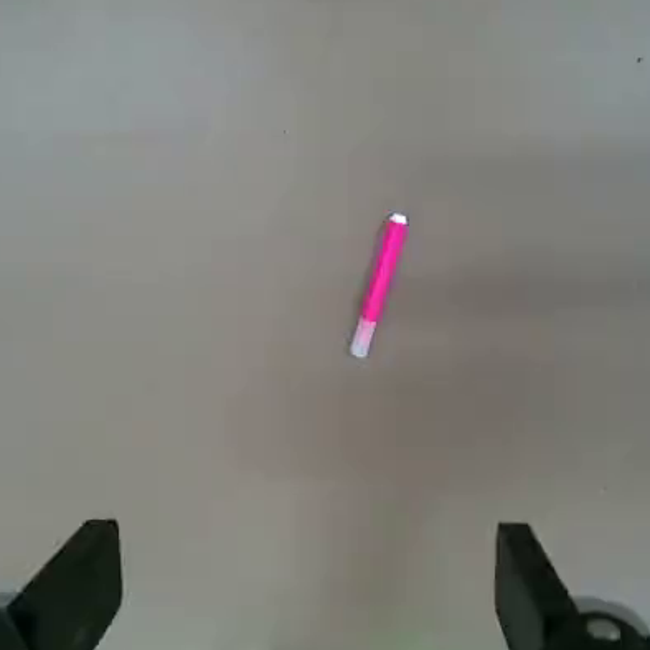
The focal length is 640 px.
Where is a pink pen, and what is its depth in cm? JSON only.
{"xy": [378, 286], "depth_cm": 56.3}
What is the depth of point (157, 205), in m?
0.54
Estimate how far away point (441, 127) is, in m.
0.54
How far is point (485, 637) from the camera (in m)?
0.70
